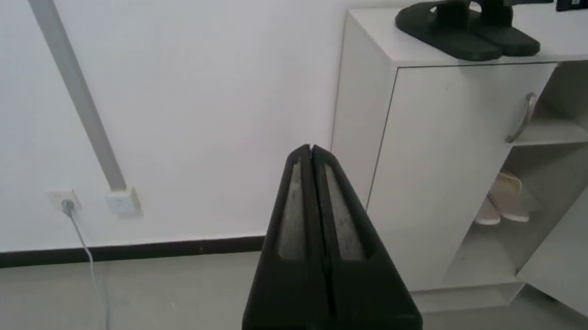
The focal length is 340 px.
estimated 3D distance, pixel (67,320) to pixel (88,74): 59.6 cm
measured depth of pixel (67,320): 78.3 cm
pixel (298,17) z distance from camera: 60.0 cm
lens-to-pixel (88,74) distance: 60.4 cm
